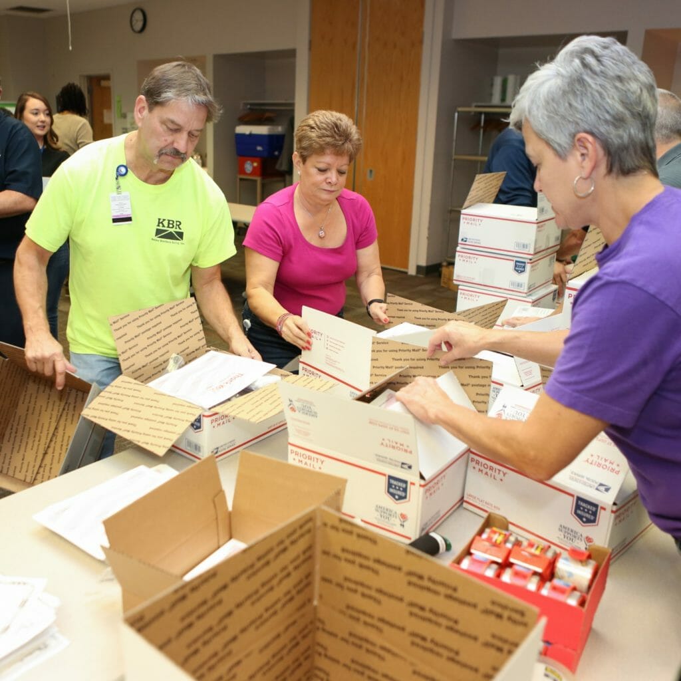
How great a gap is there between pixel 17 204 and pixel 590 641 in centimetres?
244

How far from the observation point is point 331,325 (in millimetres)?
1582

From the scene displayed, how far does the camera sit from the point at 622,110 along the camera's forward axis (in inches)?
36.2

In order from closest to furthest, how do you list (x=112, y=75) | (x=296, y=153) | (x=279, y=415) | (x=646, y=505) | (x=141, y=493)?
(x=646, y=505), (x=141, y=493), (x=279, y=415), (x=296, y=153), (x=112, y=75)

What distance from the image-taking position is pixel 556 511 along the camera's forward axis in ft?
3.68

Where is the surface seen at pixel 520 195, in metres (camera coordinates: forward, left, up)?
(2.83, -0.80, 0.65)

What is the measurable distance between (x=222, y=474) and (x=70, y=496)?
1.01 feet

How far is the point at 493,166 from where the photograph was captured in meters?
3.05

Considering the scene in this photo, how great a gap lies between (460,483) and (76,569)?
709mm

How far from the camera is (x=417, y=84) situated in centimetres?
608

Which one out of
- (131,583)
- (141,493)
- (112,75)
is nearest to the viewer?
(131,583)

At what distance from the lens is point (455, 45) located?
6031mm

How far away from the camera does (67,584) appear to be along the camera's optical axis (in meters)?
1.03

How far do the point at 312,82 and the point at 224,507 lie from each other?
646 cm

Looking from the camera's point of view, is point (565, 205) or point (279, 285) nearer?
point (565, 205)

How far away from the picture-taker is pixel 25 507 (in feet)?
4.08

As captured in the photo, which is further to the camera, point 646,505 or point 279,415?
point 279,415

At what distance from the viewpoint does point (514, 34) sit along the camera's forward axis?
18.3 ft

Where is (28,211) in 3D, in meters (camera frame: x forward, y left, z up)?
(2.54, 1.25, 0.52)

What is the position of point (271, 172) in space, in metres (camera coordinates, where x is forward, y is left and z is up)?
(8.24, 0.90, 2.18)

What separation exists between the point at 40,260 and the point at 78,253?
96 mm

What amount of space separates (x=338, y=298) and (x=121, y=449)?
54.9 inches

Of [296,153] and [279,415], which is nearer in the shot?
[279,415]
